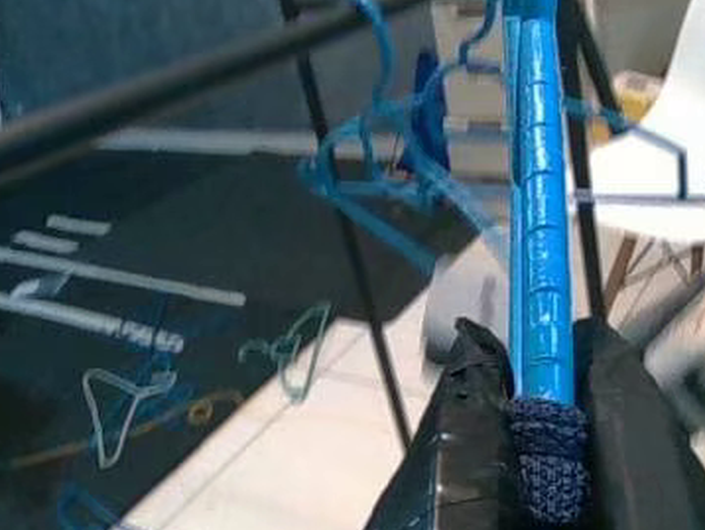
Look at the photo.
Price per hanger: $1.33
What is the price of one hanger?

$1.33 per hanger

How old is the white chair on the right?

Can't tell from the photo

Guess how far the surface at 109,452 is from the lens. Report lengths in cm. No need to be exact. Write numbers in words.

One hundred forty-eight centimetres.

Tell me how far into the scene the surface at 325,395 sits, measured from the camera. Report lengths in cm. No need to be exact. Write numbers in words.

One hundred fifty-two centimetres.

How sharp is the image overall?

Somewhat blurry and grainy

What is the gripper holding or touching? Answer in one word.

Hanger

Compare the depth of the surface at 260,505 and the spot at 538,194. Which is farther?

The surface at 260,505.

How far is the surface at 278,361 from where the picture was taken? Report lengths in cm. No need to be exact. Write numbers in words.

One hundred sixty-four centimetres.

